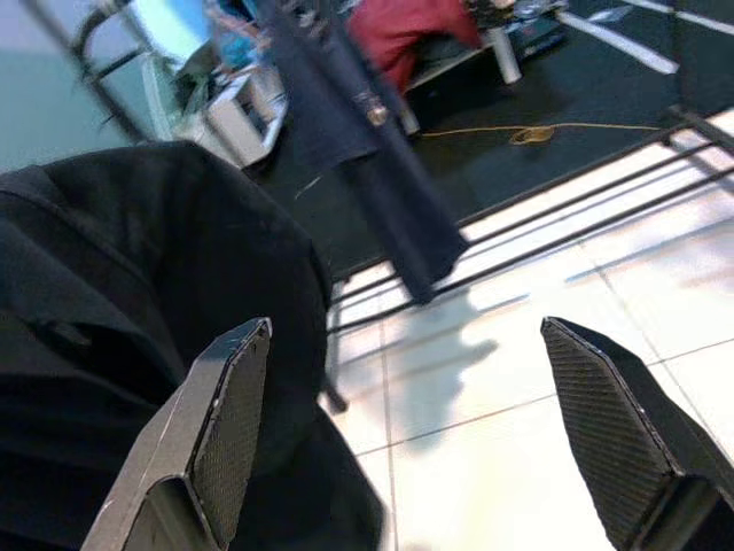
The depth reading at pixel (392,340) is 46.0 inches.
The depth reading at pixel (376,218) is 35.2 inches.
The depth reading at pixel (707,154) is 42.9 inches.
